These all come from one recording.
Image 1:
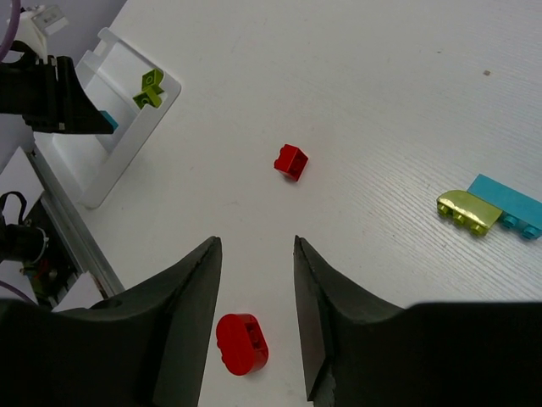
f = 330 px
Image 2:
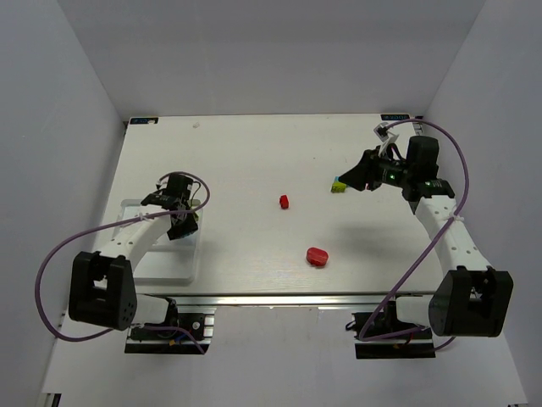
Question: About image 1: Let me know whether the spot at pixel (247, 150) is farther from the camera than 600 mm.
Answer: no

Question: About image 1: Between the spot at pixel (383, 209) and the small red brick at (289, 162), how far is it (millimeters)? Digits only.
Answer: 113

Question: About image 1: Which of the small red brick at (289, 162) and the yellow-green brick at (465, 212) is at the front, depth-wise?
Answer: yellow-green brick

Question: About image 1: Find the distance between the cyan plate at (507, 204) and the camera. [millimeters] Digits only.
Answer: 268

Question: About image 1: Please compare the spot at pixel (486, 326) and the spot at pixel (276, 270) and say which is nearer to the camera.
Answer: spot at pixel (486, 326)

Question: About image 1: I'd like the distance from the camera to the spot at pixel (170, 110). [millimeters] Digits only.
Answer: 545

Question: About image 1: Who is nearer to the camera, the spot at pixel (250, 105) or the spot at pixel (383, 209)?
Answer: spot at pixel (383, 209)

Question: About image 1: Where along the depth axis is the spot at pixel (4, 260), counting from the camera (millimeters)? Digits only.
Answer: 538

